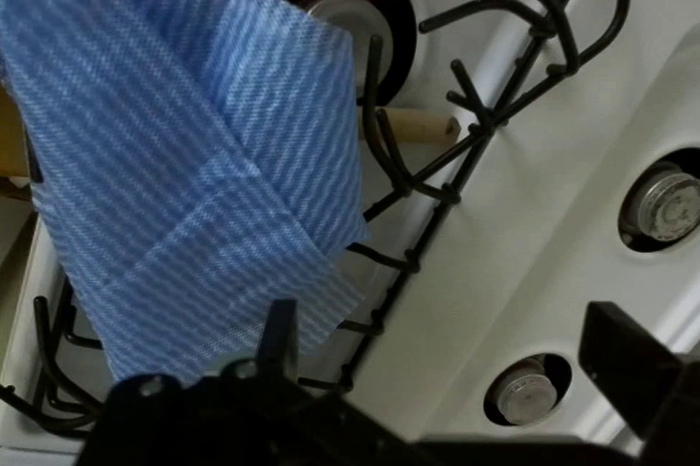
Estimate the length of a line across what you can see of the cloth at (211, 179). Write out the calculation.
True size: about 14.3 cm
Edge pixels: (34, 194), (359, 168)
Size in the image = sqrt((359 - 34)^2 + (194 - 168)^2) = 326 px
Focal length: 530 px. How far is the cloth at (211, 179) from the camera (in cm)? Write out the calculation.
Depth = focal length * true size / size in the image = 530 * 14.3 / 326 = 23.2 cm
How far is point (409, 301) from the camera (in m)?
0.422
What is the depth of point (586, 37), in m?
0.344
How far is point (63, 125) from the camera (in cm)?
20.3
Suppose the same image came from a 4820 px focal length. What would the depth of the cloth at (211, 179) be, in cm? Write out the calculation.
Depth = focal length * true size / size in the image = 4820 * 14.3 / 326 = 211.4 cm
